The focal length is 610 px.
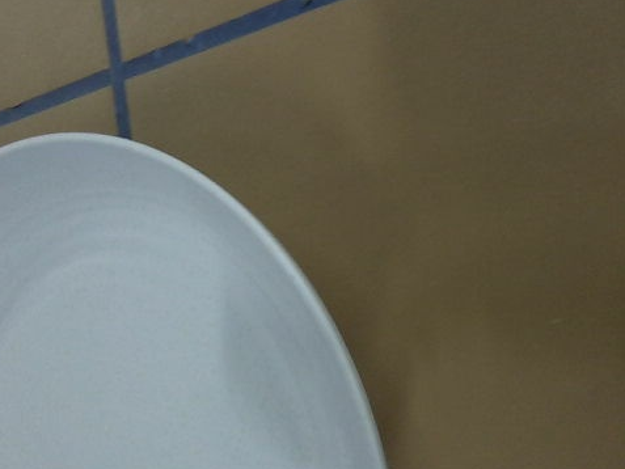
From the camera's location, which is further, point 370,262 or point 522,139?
point 370,262

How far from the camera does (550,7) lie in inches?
8.46

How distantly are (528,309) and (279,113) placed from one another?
13.9 centimetres

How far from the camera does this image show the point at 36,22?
372mm

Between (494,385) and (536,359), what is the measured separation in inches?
0.78

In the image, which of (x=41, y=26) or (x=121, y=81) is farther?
(x=41, y=26)

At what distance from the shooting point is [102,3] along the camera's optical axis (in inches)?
13.40

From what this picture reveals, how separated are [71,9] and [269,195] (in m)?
0.179

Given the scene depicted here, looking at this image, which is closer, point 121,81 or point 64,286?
point 64,286

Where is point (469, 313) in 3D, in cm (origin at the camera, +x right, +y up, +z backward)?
(6.2, -3.1, -23.5)

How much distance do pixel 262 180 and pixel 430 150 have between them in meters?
0.083

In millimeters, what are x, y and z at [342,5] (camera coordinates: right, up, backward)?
(13, 99, -260)

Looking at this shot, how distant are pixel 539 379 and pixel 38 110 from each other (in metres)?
0.318

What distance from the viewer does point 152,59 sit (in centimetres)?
32.0

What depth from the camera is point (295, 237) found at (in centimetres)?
27.5

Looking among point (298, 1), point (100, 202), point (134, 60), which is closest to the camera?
point (100, 202)

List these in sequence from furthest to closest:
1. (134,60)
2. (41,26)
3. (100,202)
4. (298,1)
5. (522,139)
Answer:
(41,26) → (134,60) → (298,1) → (100,202) → (522,139)

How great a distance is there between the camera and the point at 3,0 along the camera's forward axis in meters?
0.390

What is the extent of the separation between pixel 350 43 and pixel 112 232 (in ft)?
0.416

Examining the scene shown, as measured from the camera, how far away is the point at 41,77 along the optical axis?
37.0 centimetres

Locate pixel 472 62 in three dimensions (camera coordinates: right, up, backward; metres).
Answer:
(0.062, 0.067, -0.231)

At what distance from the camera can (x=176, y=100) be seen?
1.022 ft

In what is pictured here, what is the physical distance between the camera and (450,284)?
239 millimetres
